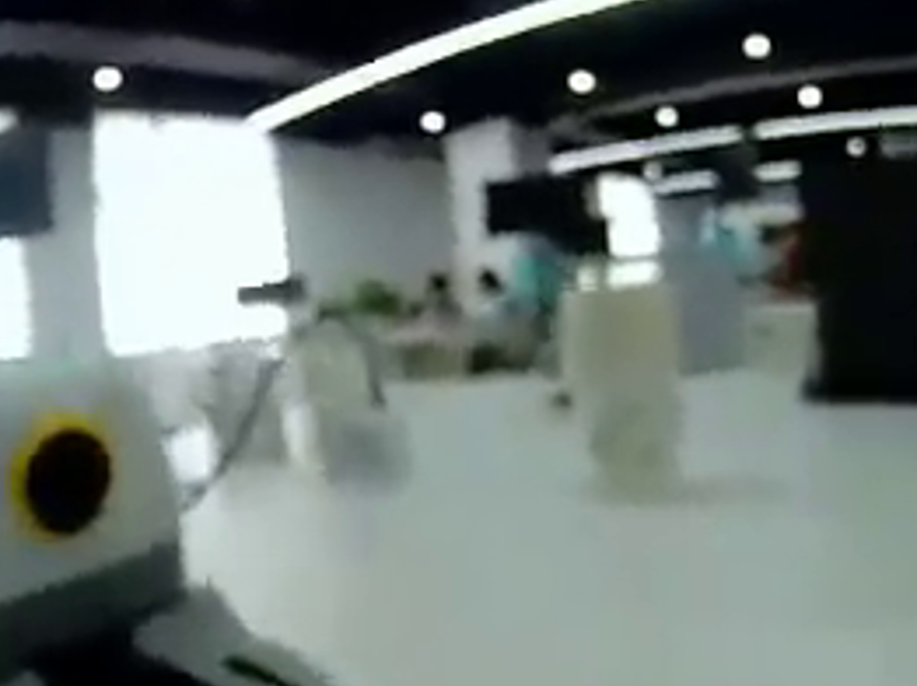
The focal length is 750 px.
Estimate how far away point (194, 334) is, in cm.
495.6
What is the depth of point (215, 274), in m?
5.109
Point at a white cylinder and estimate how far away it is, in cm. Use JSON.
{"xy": [621, 334], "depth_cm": 44.4}
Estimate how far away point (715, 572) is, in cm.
32.8
